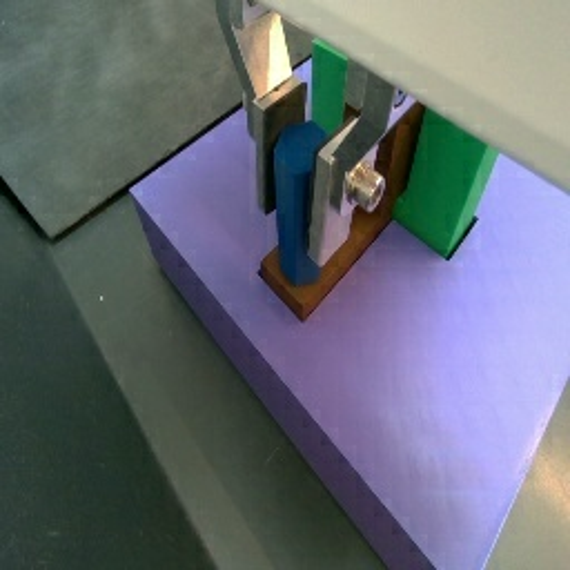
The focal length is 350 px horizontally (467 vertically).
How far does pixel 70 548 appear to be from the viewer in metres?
0.115

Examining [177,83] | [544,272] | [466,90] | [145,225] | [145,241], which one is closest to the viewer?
[466,90]

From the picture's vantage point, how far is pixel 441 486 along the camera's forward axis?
133 millimetres

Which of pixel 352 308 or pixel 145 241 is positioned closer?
pixel 352 308

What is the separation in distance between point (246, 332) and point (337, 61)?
116 mm

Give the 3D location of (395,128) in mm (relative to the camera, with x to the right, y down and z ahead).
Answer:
(52, -53, 154)

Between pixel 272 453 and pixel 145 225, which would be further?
pixel 145 225

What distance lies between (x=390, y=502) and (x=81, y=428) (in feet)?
0.440

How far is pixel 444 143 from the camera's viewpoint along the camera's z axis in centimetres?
15.6

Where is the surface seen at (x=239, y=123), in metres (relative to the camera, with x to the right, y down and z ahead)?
(-0.028, -0.089, 0.251)

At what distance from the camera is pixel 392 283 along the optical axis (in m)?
0.178

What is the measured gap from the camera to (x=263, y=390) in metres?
0.188

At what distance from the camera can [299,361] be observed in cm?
16.0

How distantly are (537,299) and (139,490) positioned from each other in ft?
0.670

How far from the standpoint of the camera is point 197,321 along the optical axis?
0.777ft

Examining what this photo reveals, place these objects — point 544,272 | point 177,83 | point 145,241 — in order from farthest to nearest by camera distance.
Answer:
point 177,83, point 145,241, point 544,272

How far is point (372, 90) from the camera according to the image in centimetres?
9.4

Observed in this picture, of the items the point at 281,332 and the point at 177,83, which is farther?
the point at 177,83

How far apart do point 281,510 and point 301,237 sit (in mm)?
108

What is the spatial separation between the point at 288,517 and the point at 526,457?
4.28 inches

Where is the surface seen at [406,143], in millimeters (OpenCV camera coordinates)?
(61, -52, 166)

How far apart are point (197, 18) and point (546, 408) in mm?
347

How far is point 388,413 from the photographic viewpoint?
0.147 meters
